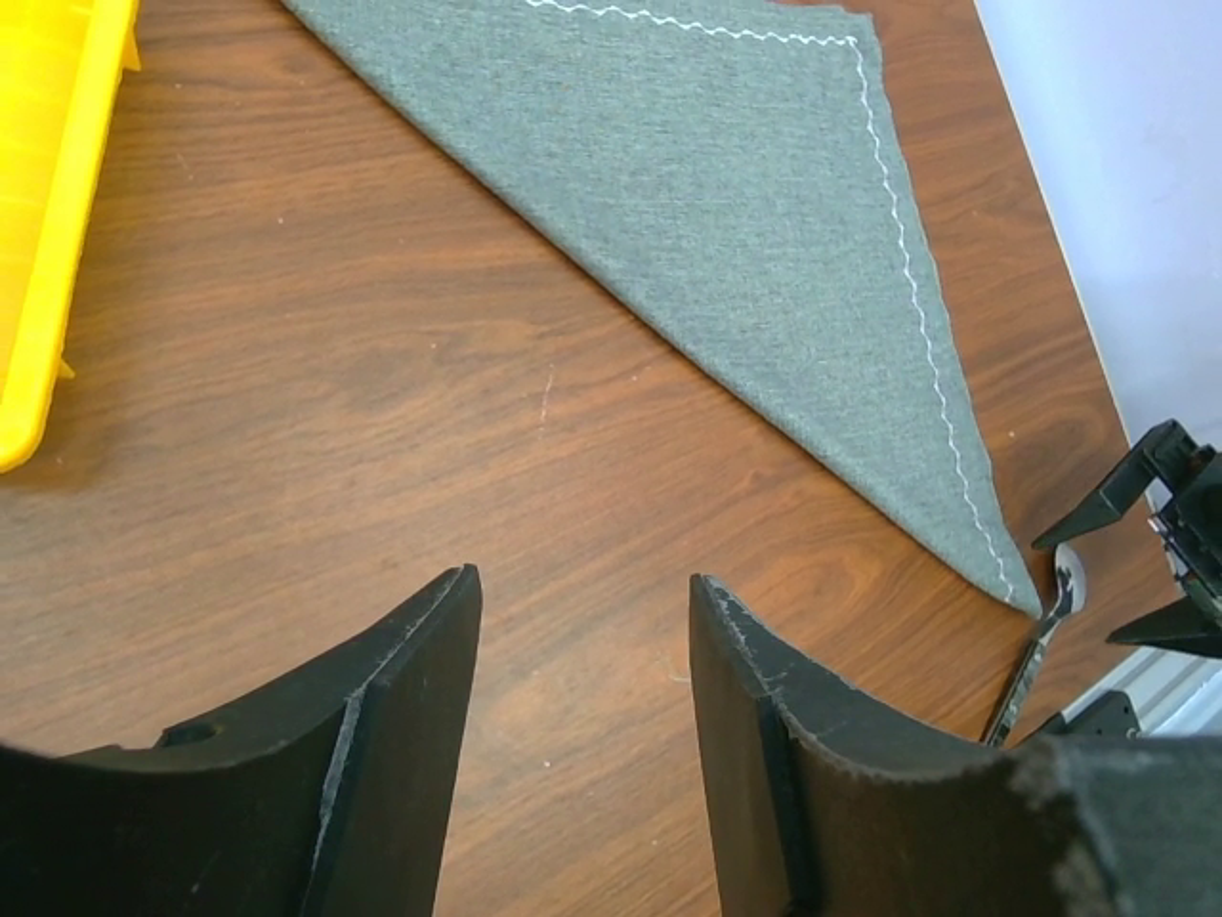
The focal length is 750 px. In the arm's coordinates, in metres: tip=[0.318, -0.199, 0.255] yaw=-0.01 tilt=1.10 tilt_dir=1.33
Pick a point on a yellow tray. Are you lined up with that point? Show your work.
Yellow tray: at (65, 48)
Going straight down, the gripper lands at: (394, 607)
Gap right in the picture ≈ -0.161 m
Gap up in the picture ≈ 0.245 m
Picture right, in the arm's axes = (cos(yaw), sin(yaw)) = (cos(-0.01), sin(-0.01)) = (1.000, -0.010)
Picture up, in the arm's axes = (-sin(yaw), cos(yaw)) = (0.010, 1.000)
Move = gap right · picture right + gap up · picture up = -0.161 · (1.000, -0.010) + 0.245 · (0.010, 1.000) = (-0.159, 0.247) m
Goal = tip + move = (0.318, -0.199) + (-0.159, 0.247) = (0.159, 0.048) m
Distance to move = √((-0.159)² + 0.247²) = 0.294 m
Lined up (within 0.02 m)? 0.294 ≥ 0.02, so no
